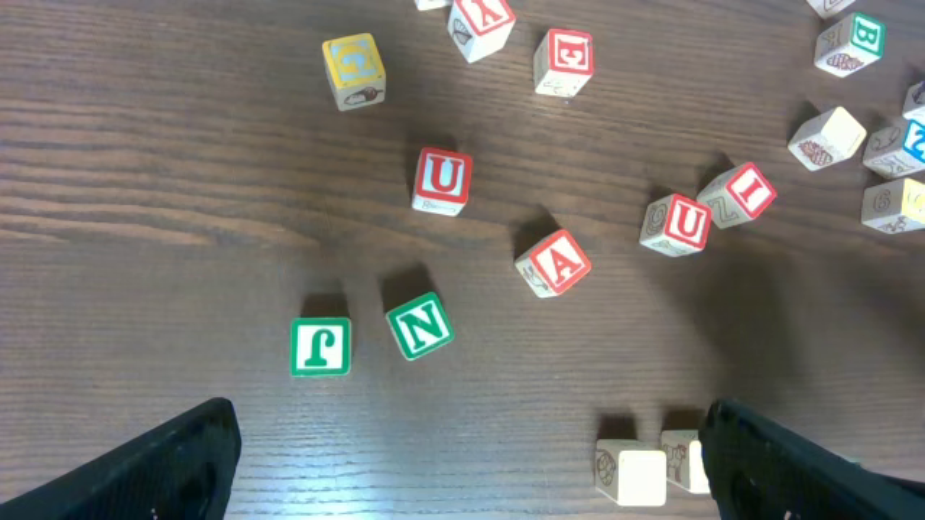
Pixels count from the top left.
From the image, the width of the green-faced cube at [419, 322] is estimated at 3 cm.
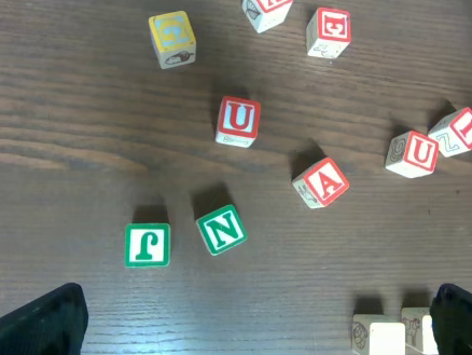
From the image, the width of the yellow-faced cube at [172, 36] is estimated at 3 cm.
